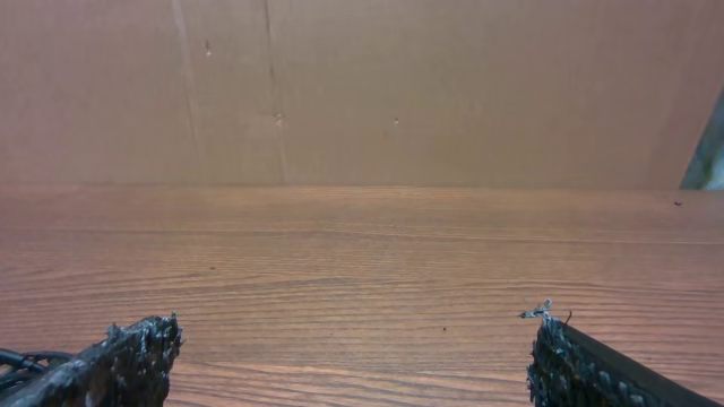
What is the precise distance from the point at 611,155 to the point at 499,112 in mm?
199

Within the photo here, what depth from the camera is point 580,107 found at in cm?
55.9

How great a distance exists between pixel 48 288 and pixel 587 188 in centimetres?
76.1

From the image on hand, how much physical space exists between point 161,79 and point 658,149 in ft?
2.63

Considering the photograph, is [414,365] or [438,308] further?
[438,308]

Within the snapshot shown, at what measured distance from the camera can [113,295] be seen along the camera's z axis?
0.39 metres

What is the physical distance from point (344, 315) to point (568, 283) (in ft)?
0.79

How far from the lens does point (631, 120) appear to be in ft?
1.84

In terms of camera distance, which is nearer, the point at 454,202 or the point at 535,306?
the point at 535,306

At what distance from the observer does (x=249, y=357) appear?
311 mm

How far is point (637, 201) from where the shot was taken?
558 mm

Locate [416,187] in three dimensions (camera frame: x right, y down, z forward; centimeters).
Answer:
(9.9, -2.5, 62.7)

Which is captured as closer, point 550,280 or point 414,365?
point 414,365

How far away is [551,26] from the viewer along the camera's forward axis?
0.52m

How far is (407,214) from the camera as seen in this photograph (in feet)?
1.77

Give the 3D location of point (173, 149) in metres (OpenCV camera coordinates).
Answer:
(-0.321, -0.090, 0.634)

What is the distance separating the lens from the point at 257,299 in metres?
0.38
